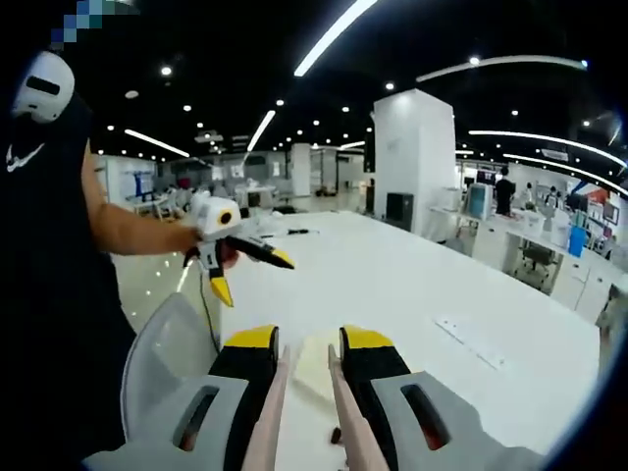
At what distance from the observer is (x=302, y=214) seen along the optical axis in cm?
195.7

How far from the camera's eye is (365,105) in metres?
3.612

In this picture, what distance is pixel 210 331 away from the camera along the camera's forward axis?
48.2 centimetres

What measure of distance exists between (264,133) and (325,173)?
7.217 ft

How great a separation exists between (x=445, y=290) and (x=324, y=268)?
20.12 inches

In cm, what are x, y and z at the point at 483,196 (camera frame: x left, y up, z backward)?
(-194.5, 45.4, -170.8)

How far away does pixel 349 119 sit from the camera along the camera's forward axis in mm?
4456

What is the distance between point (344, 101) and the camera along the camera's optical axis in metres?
3.522

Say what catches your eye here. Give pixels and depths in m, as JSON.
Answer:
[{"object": "container", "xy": [313, 368], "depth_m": 0.386}]

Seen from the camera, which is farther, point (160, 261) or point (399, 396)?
point (160, 261)

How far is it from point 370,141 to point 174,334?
4160mm

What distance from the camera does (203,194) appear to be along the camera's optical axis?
32.4 centimetres

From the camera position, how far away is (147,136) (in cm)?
387.7

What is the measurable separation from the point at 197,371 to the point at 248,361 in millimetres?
438

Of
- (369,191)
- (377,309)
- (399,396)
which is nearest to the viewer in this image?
(399,396)

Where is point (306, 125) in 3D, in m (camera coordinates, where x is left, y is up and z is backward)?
(0.096, 3.007, -5.023)

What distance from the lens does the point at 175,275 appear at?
264.1cm

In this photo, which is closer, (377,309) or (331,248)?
(377,309)
